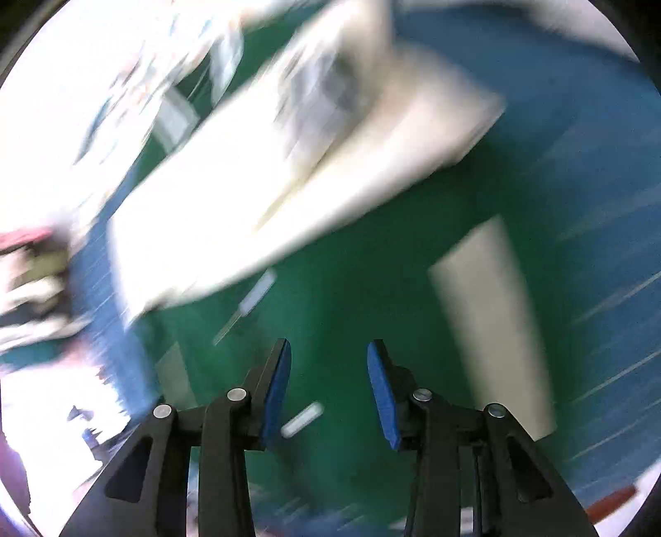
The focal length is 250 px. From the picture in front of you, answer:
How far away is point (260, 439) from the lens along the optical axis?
0.06 m

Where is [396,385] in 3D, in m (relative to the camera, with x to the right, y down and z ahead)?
(0.024, 0.038, 0.084)

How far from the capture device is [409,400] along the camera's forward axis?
2.93 inches

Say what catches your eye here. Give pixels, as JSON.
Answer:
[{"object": "green jacket", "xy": [351, 298]}, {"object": "folded cream sleeves", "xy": [288, 165]}]

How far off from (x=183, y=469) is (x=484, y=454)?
3.62 inches

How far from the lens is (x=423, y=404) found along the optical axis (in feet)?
0.23

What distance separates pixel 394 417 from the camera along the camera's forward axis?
0.07 meters

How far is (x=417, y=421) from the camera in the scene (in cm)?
6.9

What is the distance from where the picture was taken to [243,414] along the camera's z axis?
71mm

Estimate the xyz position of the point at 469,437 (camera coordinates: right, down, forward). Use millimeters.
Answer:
(45, 50, 61)

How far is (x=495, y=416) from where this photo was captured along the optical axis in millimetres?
61

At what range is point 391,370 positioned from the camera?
93mm
